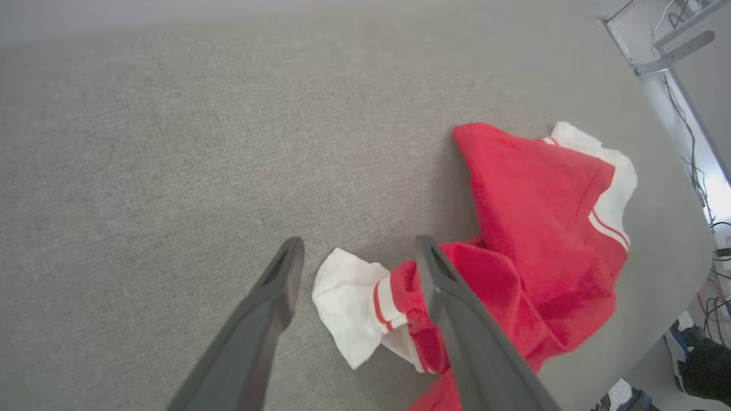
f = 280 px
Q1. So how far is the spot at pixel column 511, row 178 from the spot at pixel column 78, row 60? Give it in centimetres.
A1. 36.3cm

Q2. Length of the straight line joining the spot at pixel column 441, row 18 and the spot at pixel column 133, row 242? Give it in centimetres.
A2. 39.0cm

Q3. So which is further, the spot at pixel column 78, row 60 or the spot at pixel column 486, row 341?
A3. the spot at pixel column 78, row 60

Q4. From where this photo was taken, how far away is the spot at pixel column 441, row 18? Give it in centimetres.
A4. 33.4cm

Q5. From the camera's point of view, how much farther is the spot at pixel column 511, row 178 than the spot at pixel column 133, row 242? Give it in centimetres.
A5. 5.1cm

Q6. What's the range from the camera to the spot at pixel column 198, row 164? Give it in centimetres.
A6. 20.2cm

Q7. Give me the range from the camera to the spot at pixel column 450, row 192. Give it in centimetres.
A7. 25.3cm

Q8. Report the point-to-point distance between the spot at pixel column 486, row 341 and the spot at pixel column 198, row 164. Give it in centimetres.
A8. 21.5cm

